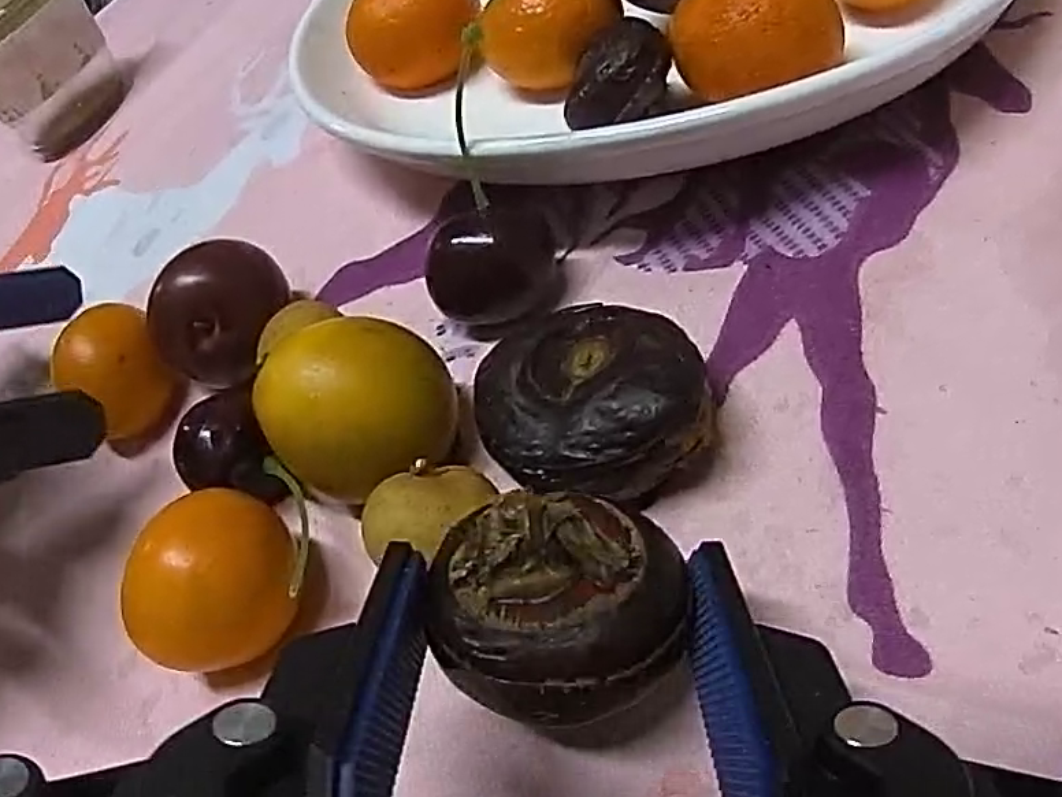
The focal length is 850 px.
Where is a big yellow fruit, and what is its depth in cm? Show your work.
Pixel: (356, 406)
Opposite edges: (271, 448), (440, 357)
Size in pixels = √((440 - 271)² + (448 - 357)²) = 192 px
Actual size ≈ 3.8 cm
Distance = focal length × actual size / size in pixels = 850 × 3.8 / 192 = 16.8 cm
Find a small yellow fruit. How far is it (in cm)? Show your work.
Pixel: (423, 505)
Opposite edges: (368, 554), (464, 465)
Size in pixels = √((464 - 368)² + (554 - 465)²) = 131 px
Actual size ≈ 2.4 cm
Distance = focal length × actual size / size in pixels = 850 × 2.4 / 131 = 15.6 cm
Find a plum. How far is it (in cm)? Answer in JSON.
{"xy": [219, 312], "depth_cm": 19.4}
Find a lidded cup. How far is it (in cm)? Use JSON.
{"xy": [26, 45], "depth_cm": 34.5}
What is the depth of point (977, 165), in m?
0.180
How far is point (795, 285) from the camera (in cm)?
17.5
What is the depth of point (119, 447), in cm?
21.6
